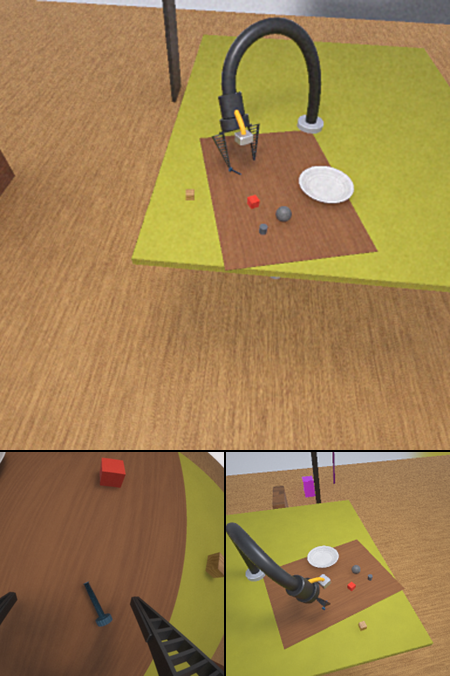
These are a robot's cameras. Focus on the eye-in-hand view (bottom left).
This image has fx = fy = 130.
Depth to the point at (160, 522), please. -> 14.7 cm
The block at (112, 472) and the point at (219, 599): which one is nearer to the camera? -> the block at (112, 472)
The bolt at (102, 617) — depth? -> 10.8 cm
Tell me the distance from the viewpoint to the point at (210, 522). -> 17.6 cm
